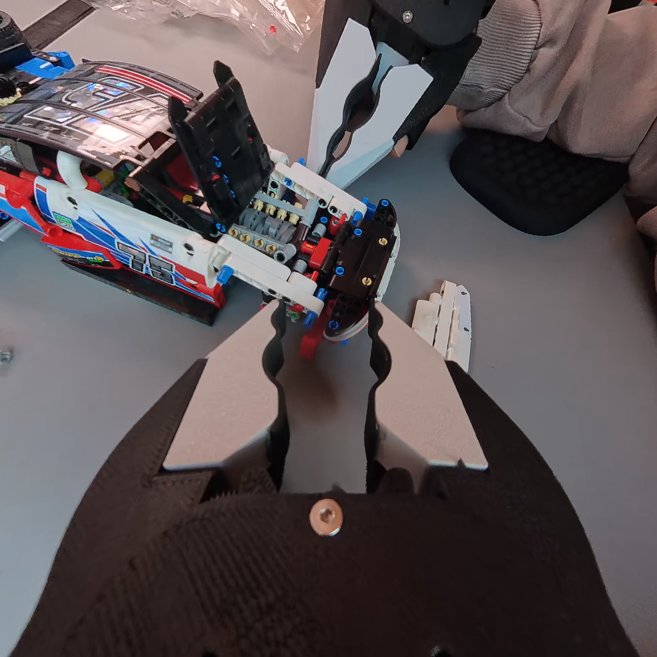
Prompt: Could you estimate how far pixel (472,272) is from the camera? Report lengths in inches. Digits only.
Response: 8.4

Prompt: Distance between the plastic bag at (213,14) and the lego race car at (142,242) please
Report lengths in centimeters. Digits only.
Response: 33.2

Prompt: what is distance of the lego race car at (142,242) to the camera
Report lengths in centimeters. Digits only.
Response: 13.7

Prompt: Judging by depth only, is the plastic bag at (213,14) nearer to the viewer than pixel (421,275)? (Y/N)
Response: N

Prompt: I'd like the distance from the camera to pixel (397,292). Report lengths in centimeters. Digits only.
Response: 19.7

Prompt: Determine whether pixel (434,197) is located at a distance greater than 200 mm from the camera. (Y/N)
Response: Y

